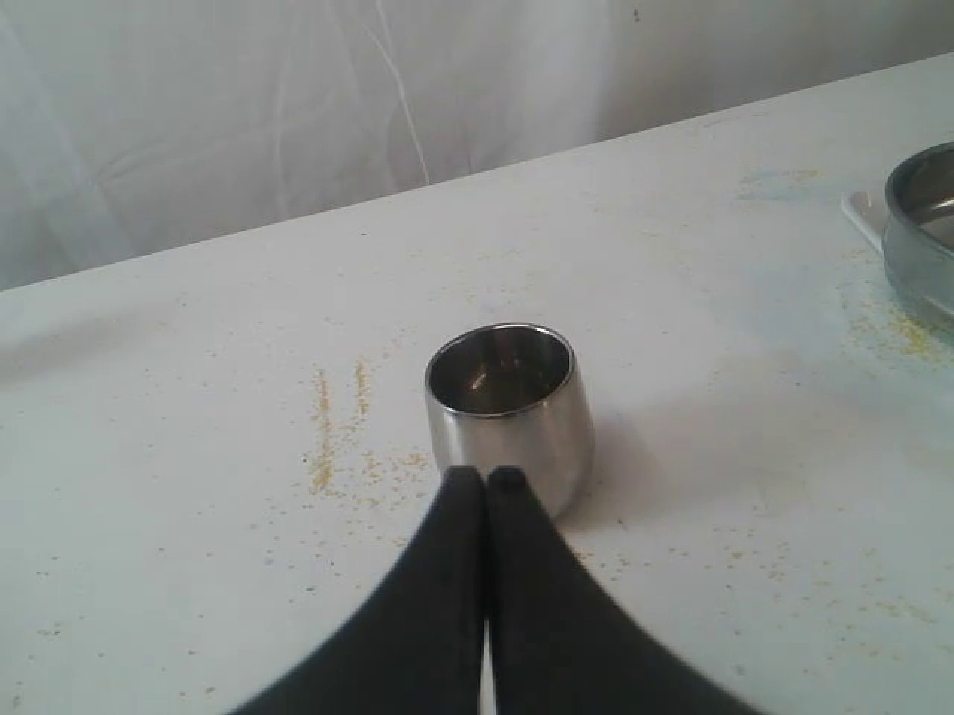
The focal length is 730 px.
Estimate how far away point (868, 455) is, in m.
0.33
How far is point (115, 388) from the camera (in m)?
0.51
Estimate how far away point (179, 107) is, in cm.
72.0
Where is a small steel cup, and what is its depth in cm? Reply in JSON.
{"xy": [504, 393], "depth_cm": 35.2}
